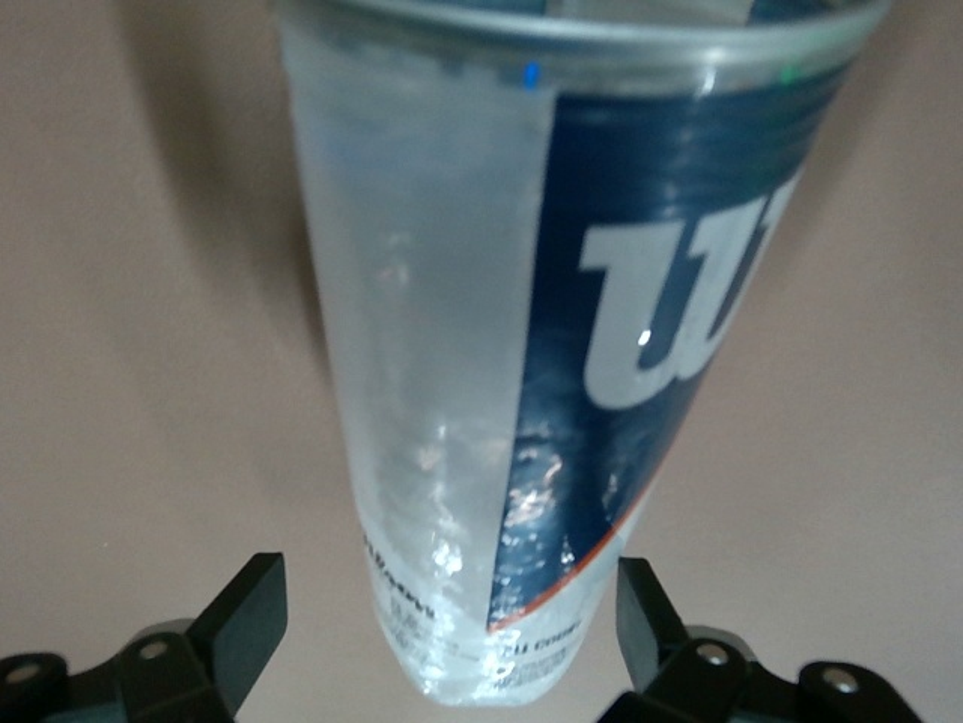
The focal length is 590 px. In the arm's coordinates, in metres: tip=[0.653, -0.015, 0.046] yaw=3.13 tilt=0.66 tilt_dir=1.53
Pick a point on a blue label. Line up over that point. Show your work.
Blue label: at (667, 189)
Where the gripper would land: (449, 588)
Offset right in the picture ≈ 0.035 m
Offset up in the picture ≈ 0.124 m
Picture right, in the arm's axes = (cos(yaw), sin(yaw)) = (cos(3.13), sin(3.13)) = (-1.000, 0.012)
Picture up, in the arm's axes = (-sin(yaw), cos(yaw)) = (-0.012, -1.000)
Move = offset right × picture right + offset up × picture up = 0.035 × (-1.000, 0.012) + 0.124 × (-0.012, -1.000) = (-0.036, -0.124) m
Target = tip + move = (0.653, -0.015) + (-0.036, -0.124) = (0.617, -0.139) m
Distance to move = √((-0.036)² + (-0.124)²) = 0.129 m
Already lined up (within 0.02 m)? 0.129 ≥ 0.02, so no
